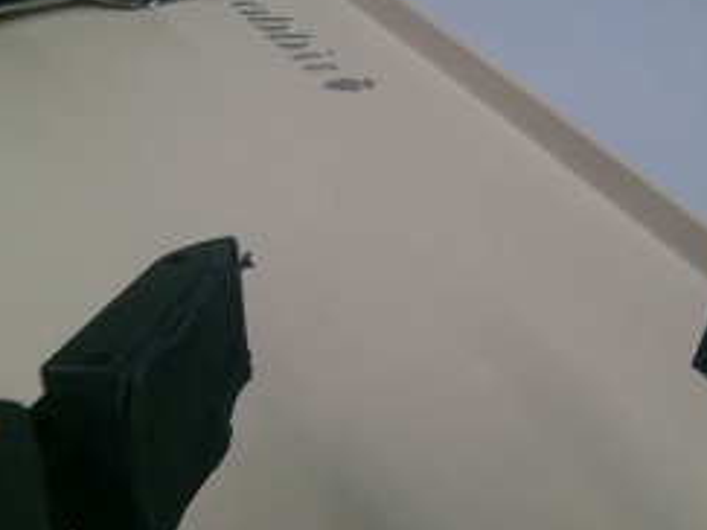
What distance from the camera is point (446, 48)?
253 mm

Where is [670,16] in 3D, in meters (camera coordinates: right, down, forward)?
(0.181, -0.142, 0.336)

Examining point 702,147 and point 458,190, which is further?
point 702,147

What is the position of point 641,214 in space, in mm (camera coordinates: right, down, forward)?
(102, -18, 215)

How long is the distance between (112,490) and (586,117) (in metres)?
0.24

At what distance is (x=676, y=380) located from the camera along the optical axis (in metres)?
0.18

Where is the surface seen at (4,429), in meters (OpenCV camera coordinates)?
(-0.033, 0.016, 0.065)

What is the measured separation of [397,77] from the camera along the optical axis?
0.812 ft

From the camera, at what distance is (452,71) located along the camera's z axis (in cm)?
25.2

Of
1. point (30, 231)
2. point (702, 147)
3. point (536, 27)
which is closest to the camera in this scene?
point (30, 231)

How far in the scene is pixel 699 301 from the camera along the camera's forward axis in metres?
0.20

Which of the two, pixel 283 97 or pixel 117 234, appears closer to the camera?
pixel 117 234

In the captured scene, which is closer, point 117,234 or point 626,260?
point 117,234

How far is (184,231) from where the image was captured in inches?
7.22

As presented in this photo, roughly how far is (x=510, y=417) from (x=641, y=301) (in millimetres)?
66

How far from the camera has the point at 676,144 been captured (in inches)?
10.08

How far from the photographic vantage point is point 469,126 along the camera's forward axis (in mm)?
235

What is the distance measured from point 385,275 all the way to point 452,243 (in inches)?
1.05

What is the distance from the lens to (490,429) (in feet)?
0.52

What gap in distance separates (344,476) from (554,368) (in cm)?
6.6

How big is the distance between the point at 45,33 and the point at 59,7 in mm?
18

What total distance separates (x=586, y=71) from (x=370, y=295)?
175mm

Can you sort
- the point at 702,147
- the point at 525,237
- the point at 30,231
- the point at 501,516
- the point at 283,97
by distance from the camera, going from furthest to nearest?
the point at 702,147 → the point at 283,97 → the point at 525,237 → the point at 30,231 → the point at 501,516
